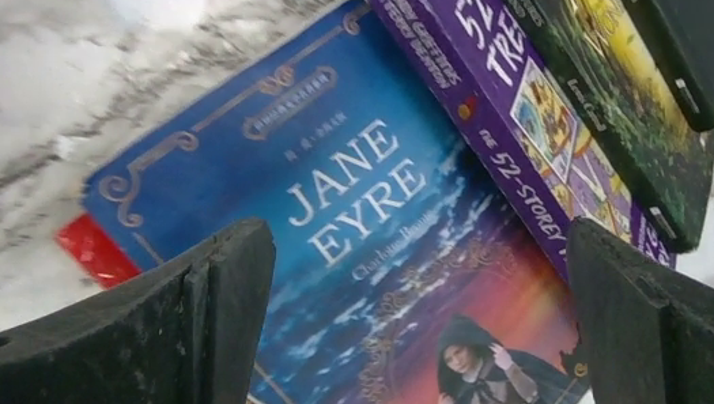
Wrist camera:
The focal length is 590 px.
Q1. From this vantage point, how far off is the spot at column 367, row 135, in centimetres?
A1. 22.1cm

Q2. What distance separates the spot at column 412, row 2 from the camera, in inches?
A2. 7.6in

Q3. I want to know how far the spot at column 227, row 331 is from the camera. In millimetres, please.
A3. 126mm

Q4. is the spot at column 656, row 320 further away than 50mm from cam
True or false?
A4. True

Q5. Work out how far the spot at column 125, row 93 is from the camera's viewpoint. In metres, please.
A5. 0.232m

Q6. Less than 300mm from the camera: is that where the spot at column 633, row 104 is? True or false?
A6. True

